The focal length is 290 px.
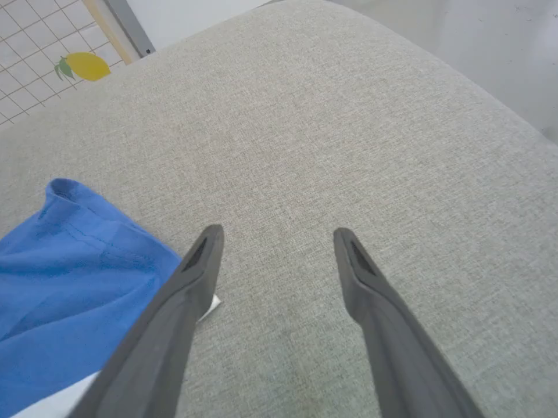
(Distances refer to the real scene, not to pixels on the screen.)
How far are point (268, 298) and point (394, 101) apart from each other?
0.160 meters

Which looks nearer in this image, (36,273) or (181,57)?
(36,273)

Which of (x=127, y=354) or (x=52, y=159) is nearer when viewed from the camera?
(x=127, y=354)

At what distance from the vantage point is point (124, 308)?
0.144 meters

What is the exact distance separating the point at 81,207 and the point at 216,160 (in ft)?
0.306

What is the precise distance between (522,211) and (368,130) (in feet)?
0.310

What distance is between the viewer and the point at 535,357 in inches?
4.49

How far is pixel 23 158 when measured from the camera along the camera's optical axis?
24.4 centimetres

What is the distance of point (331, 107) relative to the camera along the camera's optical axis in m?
0.209

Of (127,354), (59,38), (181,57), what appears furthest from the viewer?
(59,38)

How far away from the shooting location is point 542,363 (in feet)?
0.369

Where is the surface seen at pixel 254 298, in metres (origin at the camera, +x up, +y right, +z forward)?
(-0.044, -0.012, 0.142)

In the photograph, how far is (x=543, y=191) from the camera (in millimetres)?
152

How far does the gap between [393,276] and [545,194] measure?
95 mm

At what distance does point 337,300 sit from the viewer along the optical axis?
0.136 metres

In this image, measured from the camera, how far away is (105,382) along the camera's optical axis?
0.054 meters

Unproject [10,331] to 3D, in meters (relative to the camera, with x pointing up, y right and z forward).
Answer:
(-0.065, -0.141, 0.141)
